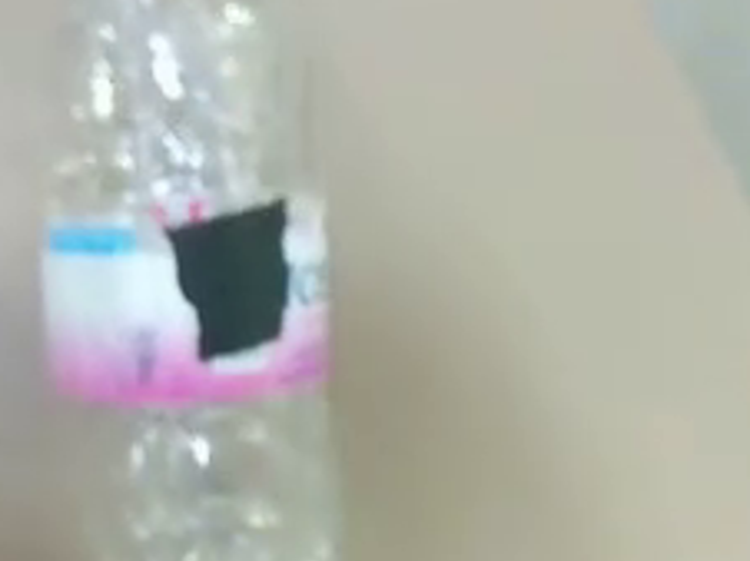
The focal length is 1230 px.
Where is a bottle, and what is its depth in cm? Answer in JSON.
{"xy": [184, 280], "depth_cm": 20.9}
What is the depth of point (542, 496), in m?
0.291
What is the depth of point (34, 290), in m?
0.258
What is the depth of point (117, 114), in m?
0.218
